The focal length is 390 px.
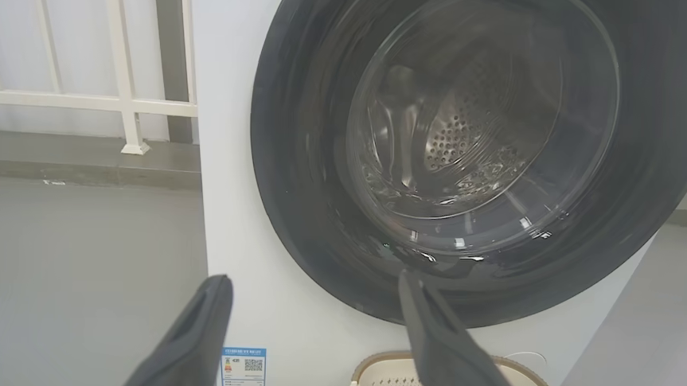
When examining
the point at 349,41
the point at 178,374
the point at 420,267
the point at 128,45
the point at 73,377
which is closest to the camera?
the point at 178,374

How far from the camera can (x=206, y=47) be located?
37.0 cm

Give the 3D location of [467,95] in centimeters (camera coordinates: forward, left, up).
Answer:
(46.5, -14.1, 10.9)

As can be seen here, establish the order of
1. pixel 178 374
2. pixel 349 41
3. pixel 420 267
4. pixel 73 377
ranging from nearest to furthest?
1. pixel 178 374
2. pixel 349 41
3. pixel 420 267
4. pixel 73 377

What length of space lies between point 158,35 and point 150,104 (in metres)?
0.206

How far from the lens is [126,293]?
30.86 inches

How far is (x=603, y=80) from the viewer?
0.426 metres

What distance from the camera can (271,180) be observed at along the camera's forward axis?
15.81 inches

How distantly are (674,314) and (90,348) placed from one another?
1.340 meters

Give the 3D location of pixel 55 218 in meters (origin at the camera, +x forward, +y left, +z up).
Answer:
(1.011, 0.777, -0.067)

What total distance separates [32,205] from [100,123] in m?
0.388

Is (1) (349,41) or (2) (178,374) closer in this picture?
(2) (178,374)

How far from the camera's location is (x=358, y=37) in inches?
14.79

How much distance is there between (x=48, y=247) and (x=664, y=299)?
62.57 inches

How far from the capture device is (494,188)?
0.519 metres

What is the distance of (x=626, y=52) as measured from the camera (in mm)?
400

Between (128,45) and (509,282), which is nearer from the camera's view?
(509,282)

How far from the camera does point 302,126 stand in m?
0.393

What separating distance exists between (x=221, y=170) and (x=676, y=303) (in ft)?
4.013

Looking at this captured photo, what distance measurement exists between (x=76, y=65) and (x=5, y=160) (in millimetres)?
363

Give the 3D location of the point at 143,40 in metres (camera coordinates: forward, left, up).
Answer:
(1.187, 0.593, 0.450)

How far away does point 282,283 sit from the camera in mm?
489
